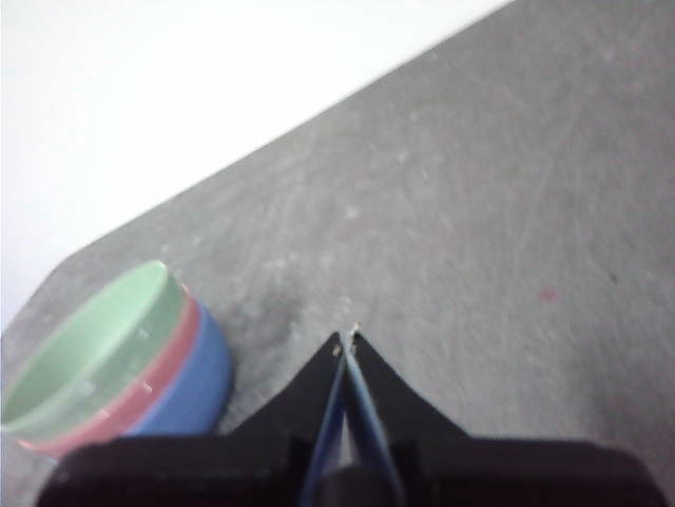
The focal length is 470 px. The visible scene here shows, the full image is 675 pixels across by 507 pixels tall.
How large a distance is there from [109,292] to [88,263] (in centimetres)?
59.0

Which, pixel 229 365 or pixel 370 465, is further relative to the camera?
pixel 229 365

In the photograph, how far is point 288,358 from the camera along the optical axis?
390 millimetres

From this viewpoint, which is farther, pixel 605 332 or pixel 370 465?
pixel 605 332

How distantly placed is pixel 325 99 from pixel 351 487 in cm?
76.8

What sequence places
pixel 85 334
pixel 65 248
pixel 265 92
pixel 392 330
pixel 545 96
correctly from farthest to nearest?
pixel 65 248, pixel 265 92, pixel 545 96, pixel 85 334, pixel 392 330

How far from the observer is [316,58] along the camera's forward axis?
75.2 centimetres

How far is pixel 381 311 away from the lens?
1.206ft

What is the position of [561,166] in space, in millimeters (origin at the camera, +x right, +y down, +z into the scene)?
(167, -66, 370)

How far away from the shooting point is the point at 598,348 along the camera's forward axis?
0.834 ft

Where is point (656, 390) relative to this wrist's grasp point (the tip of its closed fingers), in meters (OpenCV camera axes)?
(0.146, 0.039, 0.091)

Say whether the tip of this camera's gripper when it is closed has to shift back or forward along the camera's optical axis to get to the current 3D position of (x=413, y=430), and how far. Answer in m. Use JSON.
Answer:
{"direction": "back", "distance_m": 0.053}

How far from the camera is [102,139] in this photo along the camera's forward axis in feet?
2.84

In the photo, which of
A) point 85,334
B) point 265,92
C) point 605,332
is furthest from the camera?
point 265,92

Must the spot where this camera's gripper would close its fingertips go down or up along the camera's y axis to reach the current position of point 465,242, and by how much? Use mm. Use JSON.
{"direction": "up", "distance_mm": 33}

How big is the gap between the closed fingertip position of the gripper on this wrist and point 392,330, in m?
0.22

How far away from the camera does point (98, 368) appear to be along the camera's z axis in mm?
288

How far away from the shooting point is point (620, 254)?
0.29 m

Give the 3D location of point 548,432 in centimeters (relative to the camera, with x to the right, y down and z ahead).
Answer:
(10.1, 9.0, 23.9)

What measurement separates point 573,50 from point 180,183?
70.2 centimetres

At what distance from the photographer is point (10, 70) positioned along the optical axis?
2.592 feet

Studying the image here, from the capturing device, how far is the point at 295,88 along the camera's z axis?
78.4 centimetres

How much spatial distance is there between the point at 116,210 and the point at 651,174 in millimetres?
933

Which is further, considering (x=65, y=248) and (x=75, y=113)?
(x=65, y=248)

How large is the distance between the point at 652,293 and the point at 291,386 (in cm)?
23.9

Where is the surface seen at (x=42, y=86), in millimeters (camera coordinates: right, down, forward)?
(-513, -281, 807)
